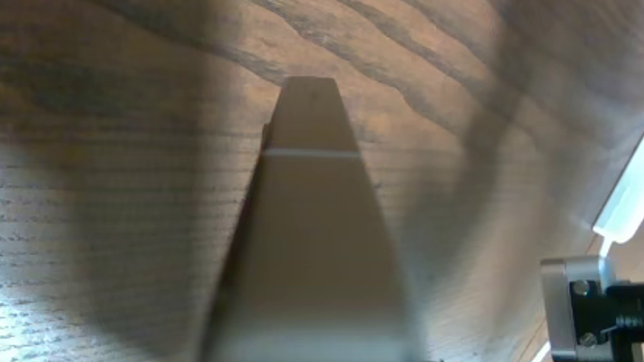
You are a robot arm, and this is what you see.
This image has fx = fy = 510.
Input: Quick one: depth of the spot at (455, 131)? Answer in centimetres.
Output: 22.2 cm.
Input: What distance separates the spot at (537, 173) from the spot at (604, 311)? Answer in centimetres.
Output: 14.8 cm.
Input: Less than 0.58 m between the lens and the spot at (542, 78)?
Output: Yes.
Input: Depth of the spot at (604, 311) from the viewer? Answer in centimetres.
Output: 18.2 cm.
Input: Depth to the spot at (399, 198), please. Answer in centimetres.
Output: 21.3 cm.
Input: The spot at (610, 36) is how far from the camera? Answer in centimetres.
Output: 30.1 cm.
